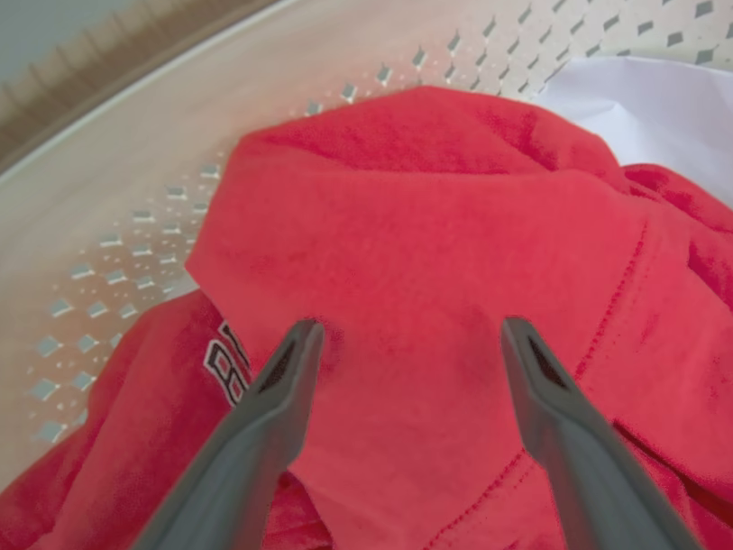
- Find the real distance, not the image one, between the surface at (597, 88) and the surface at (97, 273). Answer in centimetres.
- 20.9 centimetres
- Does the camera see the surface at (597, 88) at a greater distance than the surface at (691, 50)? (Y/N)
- Y
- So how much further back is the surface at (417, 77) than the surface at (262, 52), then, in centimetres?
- 4.2 centimetres
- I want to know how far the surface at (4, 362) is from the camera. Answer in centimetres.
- 13.7 centimetres
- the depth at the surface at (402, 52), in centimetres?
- 15.5 centimetres
